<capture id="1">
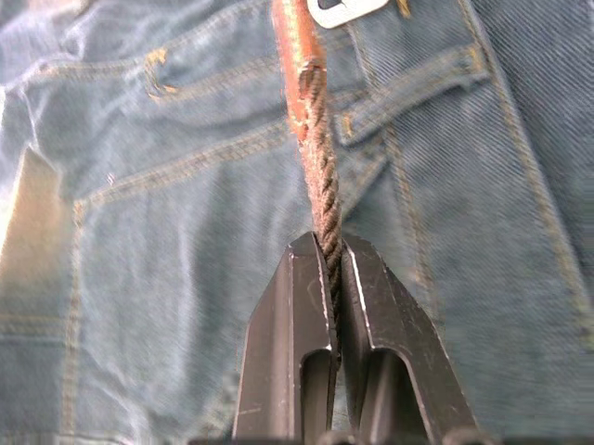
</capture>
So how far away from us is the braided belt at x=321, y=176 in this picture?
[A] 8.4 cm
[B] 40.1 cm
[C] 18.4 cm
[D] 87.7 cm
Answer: [A]
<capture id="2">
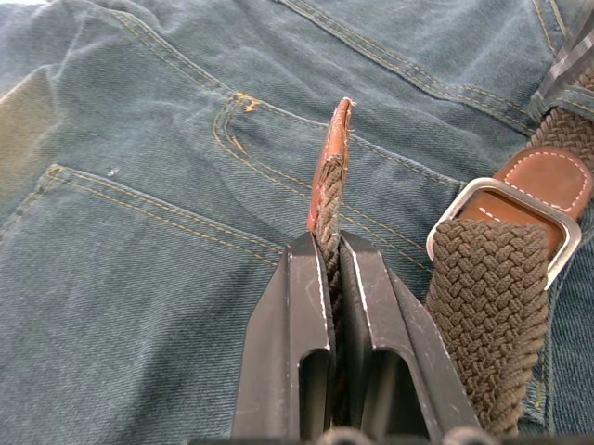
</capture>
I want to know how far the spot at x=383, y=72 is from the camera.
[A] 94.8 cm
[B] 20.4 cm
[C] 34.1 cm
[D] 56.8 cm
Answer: [B]
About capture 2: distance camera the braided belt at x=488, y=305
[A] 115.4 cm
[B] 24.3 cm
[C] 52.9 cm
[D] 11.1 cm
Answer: [D]
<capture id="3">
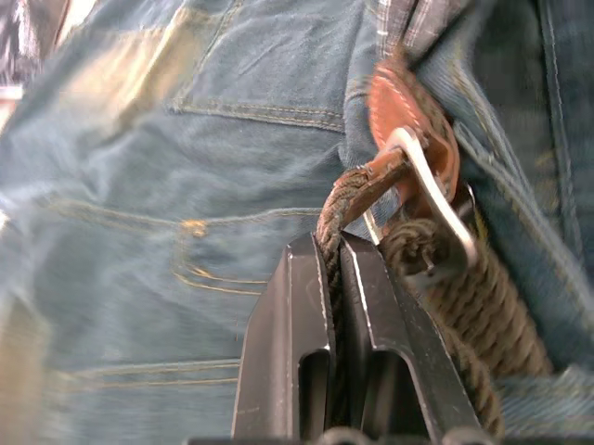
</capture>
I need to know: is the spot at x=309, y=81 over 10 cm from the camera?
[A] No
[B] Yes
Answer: [B]
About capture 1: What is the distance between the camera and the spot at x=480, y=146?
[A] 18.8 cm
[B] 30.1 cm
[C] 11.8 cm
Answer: [C]
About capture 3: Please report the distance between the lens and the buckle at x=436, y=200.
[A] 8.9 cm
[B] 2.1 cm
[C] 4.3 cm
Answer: [A]
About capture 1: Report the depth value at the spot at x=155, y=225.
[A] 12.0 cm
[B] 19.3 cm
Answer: [B]
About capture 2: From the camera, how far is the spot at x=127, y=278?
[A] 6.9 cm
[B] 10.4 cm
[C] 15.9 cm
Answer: [C]
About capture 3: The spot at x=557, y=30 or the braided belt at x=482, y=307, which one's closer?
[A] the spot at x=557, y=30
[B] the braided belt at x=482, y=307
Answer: [B]
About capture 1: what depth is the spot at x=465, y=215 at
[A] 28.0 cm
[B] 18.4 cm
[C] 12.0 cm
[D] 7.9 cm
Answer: [C]
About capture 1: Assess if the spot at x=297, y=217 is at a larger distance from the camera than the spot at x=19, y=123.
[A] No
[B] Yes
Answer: [A]
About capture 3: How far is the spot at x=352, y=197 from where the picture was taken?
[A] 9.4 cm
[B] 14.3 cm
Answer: [A]
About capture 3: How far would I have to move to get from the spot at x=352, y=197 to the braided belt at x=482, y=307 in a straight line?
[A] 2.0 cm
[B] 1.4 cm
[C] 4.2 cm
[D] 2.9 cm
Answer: [C]
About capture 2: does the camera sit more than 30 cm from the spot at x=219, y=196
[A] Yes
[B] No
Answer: [B]
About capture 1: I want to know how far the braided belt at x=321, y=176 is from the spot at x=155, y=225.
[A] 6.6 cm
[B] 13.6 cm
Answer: [B]
